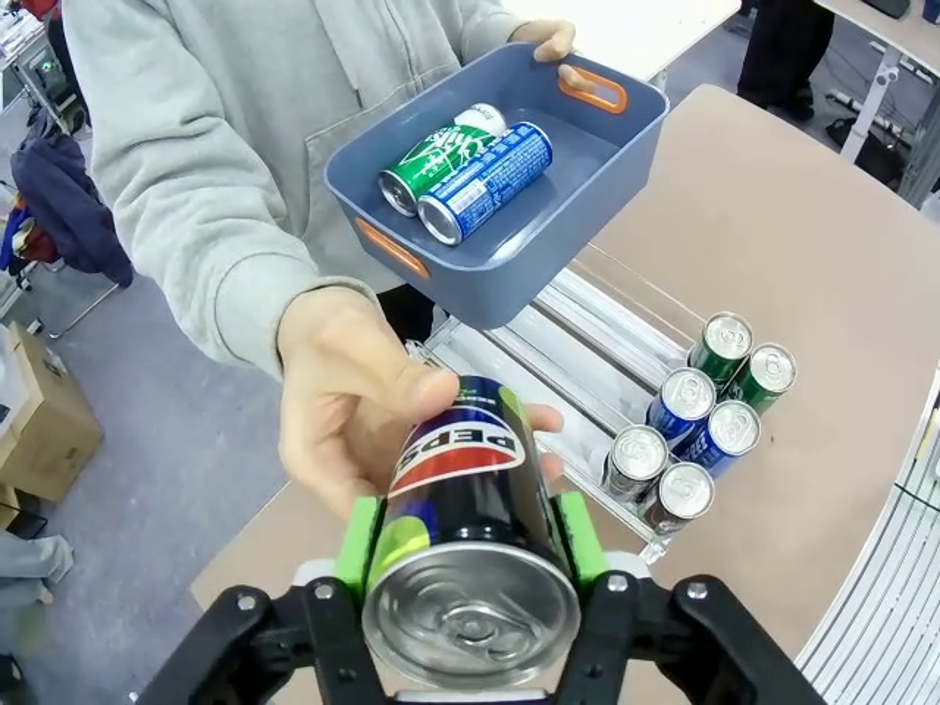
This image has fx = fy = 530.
Prompt: How wide does the hand have to open to take the blue can located at <485, 181> in mm?
Response: 49 mm

Prompt: What's the length of the vector from the blue can located at <485, 181> to the green can located at <436, 154> in mm?
Response: 56 mm

